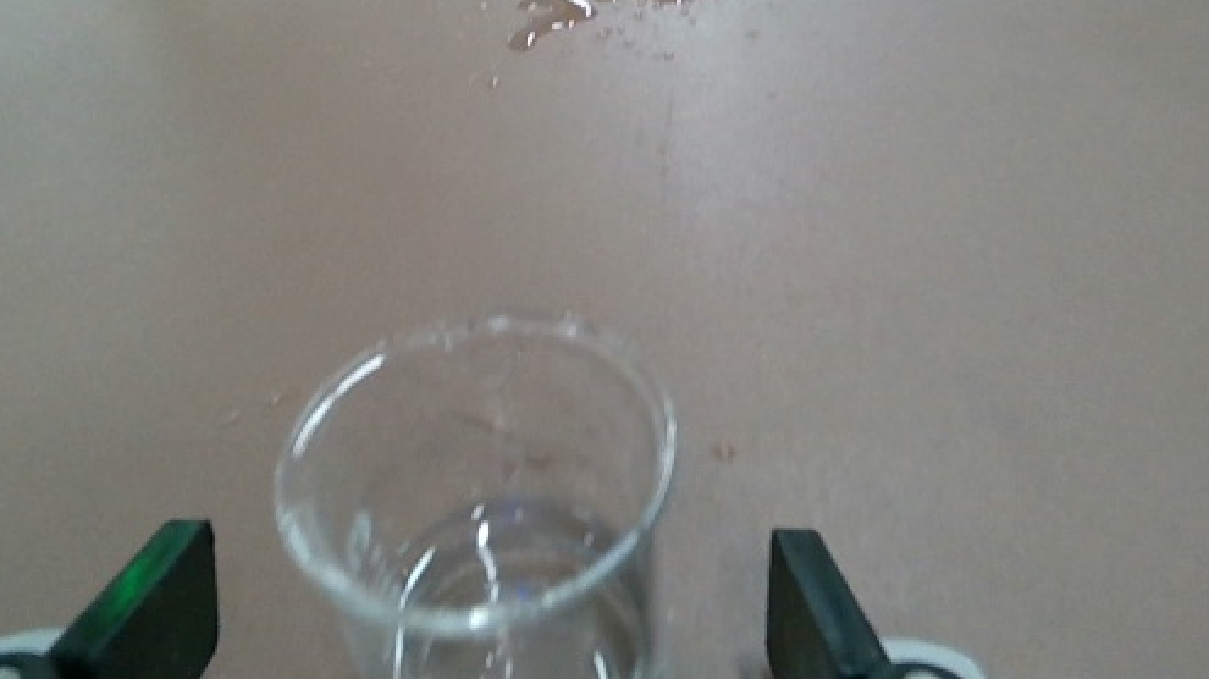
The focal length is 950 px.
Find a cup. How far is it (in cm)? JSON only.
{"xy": [482, 577], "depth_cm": 16.6}
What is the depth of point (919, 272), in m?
0.223
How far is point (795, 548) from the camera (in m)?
0.140
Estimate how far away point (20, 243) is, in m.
0.263
